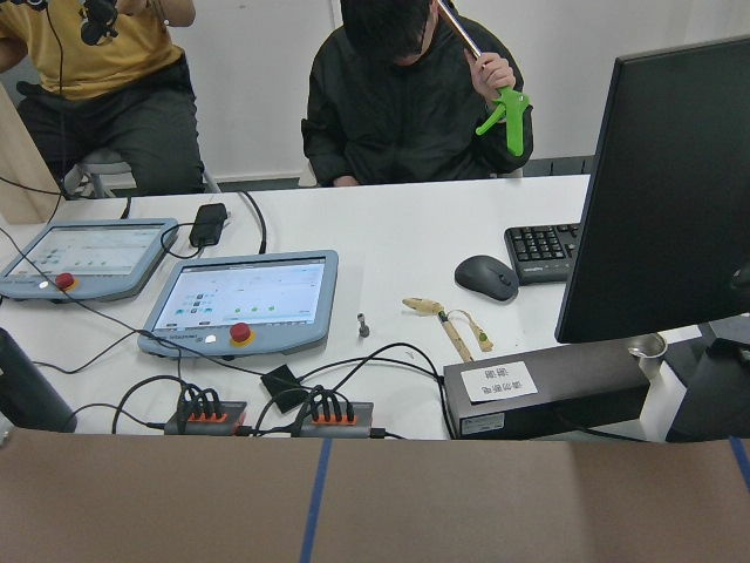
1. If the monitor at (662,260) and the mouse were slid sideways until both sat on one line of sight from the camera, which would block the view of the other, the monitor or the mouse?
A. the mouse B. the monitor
B
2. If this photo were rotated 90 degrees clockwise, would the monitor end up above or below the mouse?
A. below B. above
A
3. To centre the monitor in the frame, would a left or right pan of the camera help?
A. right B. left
A
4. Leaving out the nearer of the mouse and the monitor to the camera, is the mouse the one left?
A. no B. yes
B
